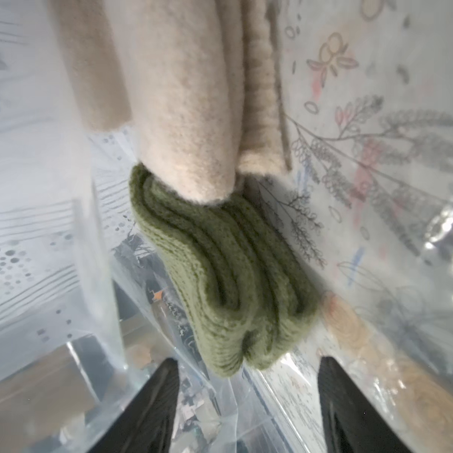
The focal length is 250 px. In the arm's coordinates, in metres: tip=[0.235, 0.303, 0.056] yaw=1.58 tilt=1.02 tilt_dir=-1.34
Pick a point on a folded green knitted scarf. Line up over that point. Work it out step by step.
Folded green knitted scarf: at (228, 275)
Going straight down, the gripper lands at: (340, 310)
Gap right in the picture: about -0.040 m
Gap up in the picture: about 0.004 m
Picture right, in the arm's axes = (cos(yaw), sin(yaw)) = (cos(1.58), sin(1.58)) = (-0.009, 1.000)
Picture up, in the arm's axes = (-sin(yaw), cos(yaw)) = (-1.000, -0.009)
Move = gap right * picture right + gap up * picture up = -0.040 * (-0.009, 1.000) + 0.004 * (-1.000, -0.009) = (-0.004, -0.040) m
New position = tip + move = (0.235, 0.303) + (-0.004, -0.040) = (0.231, 0.263) m
Length of the move = sqrt((-0.004)^2 + (-0.040)^2) = 0.040 m
Lined up before moving (within 0.02 m)? 0.040 >= 0.02, so no
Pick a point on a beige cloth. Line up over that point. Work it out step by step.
Beige cloth: at (188, 98)
Going straight down, the gripper lands at: (340, 310)
Gap right in the picture: about -0.059 m
Gap up in the picture: about 0.076 m
Picture right, in the arm's axes = (cos(yaw), sin(yaw)) = (cos(1.58), sin(1.58)) = (-0.009, 1.000)
Picture up, in the arm's axes = (-sin(yaw), cos(yaw)) = (-1.000, -0.009)
Move = gap right * picture right + gap up * picture up = -0.059 * (-0.009, 1.000) + 0.076 * (-1.000, -0.009) = (-0.075, -0.060) m
New position = tip + move = (0.235, 0.303) + (-0.075, -0.060) = (0.160, 0.243) m
Length of the move = sqrt((-0.075)^2 + (-0.060)^2) = 0.096 m
Lined up before moving (within 0.02 m)? 0.096 >= 0.02, so no
